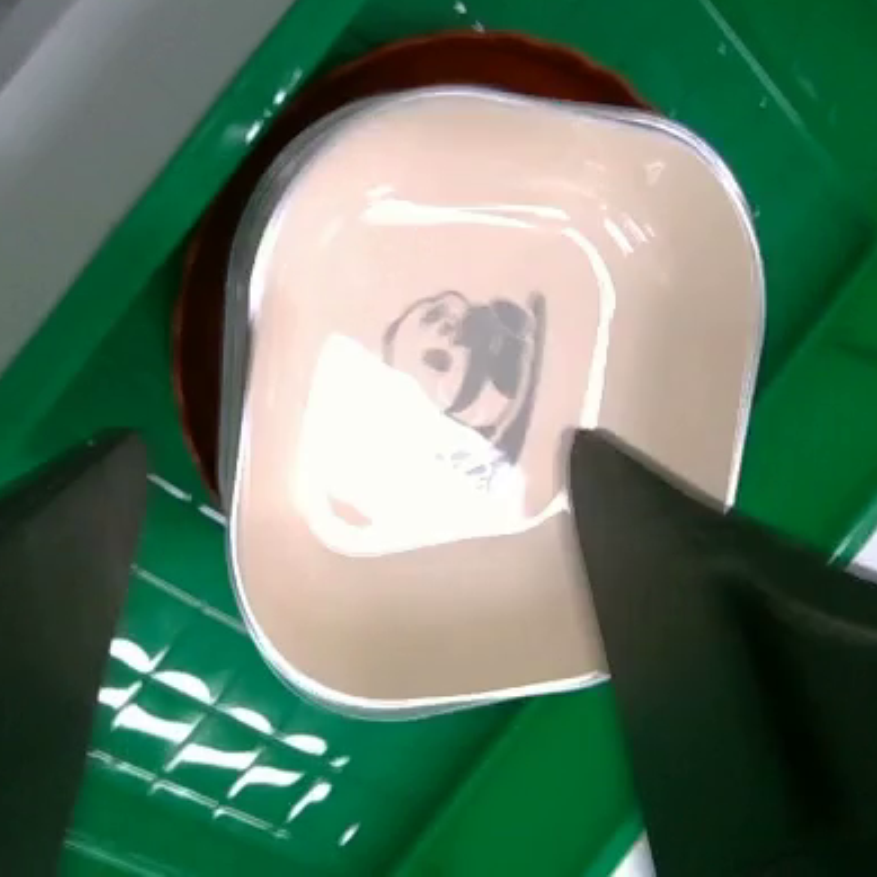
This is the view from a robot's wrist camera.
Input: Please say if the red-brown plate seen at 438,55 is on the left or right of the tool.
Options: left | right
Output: right
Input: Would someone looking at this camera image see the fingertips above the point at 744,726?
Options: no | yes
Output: yes
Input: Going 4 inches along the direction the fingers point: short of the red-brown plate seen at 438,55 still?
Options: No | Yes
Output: Yes
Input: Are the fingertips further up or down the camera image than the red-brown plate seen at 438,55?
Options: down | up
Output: down
